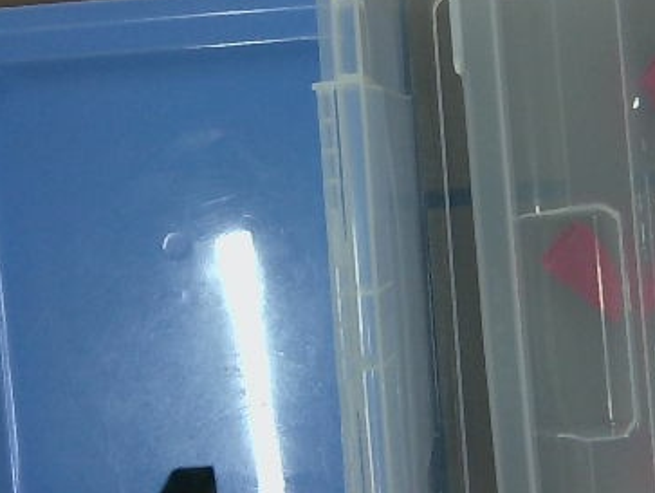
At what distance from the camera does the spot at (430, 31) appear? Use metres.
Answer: 0.456 m from the camera.
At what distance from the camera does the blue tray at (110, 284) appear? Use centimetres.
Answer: That's 49.8 cm.
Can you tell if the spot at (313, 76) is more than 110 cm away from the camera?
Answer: No.
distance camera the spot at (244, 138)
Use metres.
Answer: Looks like 0.480 m.
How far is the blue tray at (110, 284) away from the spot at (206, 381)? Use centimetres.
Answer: Close to 7.9 cm.
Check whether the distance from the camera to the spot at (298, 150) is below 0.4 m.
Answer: No.
